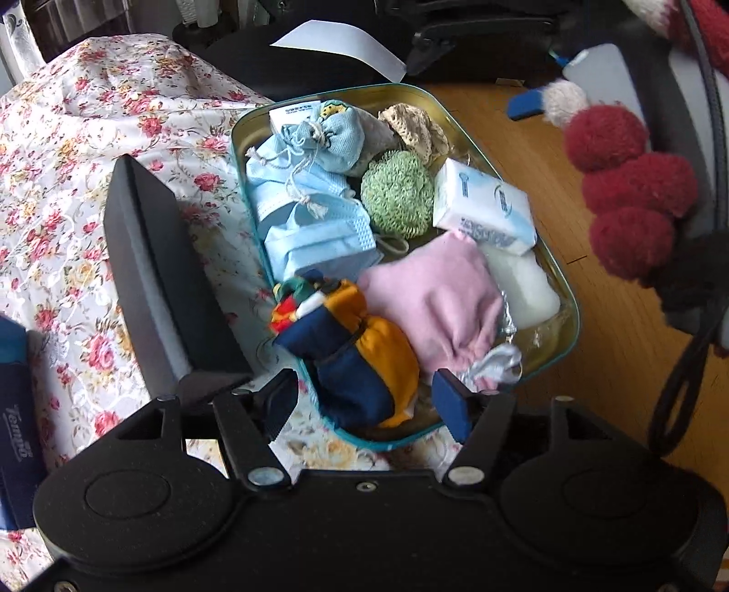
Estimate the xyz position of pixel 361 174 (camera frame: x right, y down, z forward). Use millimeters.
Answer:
(-4, -90, 237)

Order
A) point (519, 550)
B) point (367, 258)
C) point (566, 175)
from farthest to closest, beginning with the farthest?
point (566, 175), point (367, 258), point (519, 550)

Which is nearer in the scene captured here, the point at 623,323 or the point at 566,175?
the point at 623,323

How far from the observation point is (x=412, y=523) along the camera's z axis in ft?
0.159

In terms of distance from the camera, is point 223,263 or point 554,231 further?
point 554,231

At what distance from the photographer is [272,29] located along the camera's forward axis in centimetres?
54.3

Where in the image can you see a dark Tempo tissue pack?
[16, 419]

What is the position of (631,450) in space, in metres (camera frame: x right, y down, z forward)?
(0.061, 0.036, 0.055)

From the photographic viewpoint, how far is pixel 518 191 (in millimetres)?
230

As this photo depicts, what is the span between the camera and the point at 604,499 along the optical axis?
0.044m

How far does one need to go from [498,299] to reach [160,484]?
0.636 feet

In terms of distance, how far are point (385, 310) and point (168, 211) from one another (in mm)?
156

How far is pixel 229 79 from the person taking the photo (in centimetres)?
40.1

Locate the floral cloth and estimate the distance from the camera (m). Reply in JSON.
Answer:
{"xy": [91, 160], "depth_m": 0.232}

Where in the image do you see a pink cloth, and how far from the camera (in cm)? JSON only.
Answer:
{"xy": [428, 301], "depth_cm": 18.7}

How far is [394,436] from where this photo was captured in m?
0.172

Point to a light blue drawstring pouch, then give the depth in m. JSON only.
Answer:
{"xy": [335, 137], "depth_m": 0.204}

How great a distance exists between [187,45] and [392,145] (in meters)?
0.883

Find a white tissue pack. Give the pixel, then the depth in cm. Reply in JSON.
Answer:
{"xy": [483, 205], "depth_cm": 20.7}

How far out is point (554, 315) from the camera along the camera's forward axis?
21.9 centimetres

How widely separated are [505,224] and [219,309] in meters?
0.190

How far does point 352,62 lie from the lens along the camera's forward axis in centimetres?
49.2

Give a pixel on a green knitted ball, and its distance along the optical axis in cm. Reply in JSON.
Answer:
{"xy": [396, 194], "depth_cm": 21.4}
